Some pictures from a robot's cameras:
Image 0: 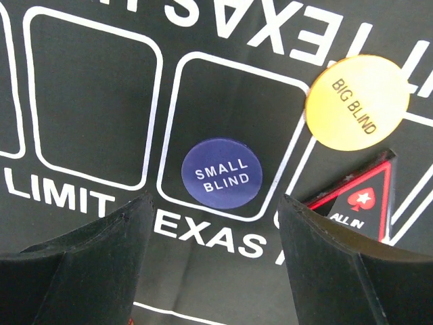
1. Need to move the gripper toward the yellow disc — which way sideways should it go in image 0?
right
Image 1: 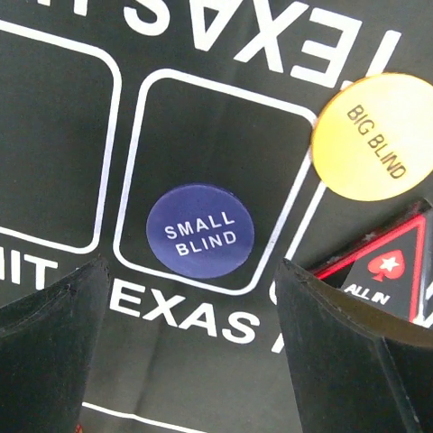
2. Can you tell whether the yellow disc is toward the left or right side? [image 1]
right
